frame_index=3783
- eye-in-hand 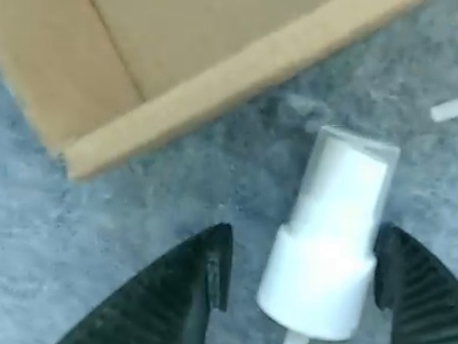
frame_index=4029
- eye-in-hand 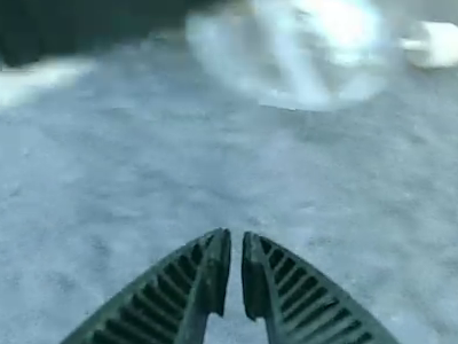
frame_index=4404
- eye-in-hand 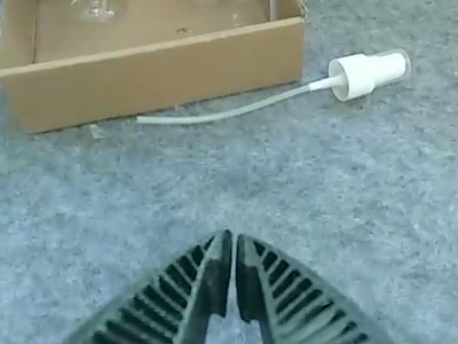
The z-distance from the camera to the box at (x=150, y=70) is 259 millimeters.
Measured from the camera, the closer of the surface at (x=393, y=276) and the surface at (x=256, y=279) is the surface at (x=256, y=279).
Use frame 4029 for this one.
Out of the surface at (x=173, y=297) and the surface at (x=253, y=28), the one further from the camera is the surface at (x=253, y=28).
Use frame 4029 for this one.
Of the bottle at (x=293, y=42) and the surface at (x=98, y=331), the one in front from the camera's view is the surface at (x=98, y=331).
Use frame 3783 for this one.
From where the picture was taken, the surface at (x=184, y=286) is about 105 millimeters away.
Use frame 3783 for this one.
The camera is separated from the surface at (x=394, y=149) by 110 millimeters.
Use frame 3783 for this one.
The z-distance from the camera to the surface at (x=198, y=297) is 105 millimeters.
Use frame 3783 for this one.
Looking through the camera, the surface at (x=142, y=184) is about 129 millimeters away.
